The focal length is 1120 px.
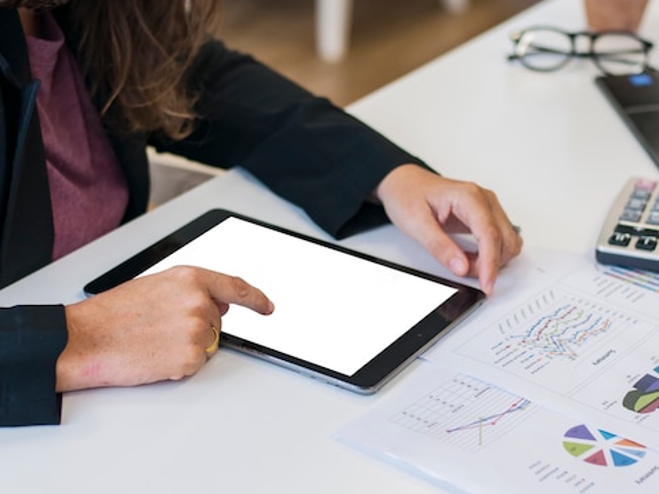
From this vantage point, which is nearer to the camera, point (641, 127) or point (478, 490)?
point (478, 490)

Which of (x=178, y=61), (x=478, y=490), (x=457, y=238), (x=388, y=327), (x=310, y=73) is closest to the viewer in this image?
(x=478, y=490)

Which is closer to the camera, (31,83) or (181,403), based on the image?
(181,403)

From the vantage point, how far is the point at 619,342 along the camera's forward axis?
874 mm

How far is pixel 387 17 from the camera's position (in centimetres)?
337

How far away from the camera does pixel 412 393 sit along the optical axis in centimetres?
83

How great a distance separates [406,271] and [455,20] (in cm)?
249

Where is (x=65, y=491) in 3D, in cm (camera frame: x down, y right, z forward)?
(16, -17, 74)

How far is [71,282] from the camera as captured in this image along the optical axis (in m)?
0.97

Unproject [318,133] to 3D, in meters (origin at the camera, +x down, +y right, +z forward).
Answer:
(-0.12, -0.01, 1.17)

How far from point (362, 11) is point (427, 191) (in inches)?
96.5

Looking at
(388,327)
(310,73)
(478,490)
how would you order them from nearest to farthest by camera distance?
(478,490), (388,327), (310,73)

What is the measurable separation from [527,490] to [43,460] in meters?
0.33

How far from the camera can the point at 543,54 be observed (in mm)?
1446

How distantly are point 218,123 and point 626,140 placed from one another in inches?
17.8

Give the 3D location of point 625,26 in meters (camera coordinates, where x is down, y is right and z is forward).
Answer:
(-0.29, 0.39, 1.48)

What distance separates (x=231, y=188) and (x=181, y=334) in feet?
1.10

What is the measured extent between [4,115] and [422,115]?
0.50m

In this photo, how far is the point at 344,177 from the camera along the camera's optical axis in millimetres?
1116

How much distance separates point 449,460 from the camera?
75 centimetres

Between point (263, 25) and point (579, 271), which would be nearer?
point (579, 271)

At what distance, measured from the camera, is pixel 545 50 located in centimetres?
144

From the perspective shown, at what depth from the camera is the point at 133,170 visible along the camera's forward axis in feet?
4.11
